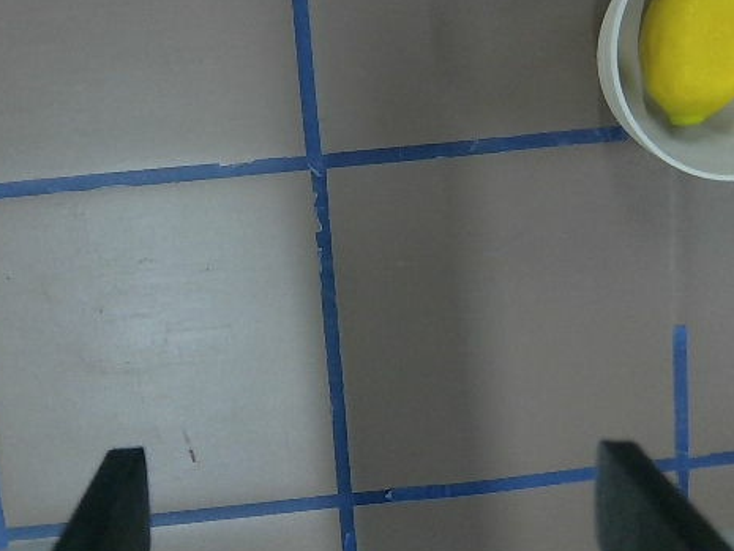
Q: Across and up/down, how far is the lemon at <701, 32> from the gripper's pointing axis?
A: It's 209 mm right and 122 mm up in the gripper's frame.
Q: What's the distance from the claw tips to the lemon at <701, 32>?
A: Looks like 366 mm.
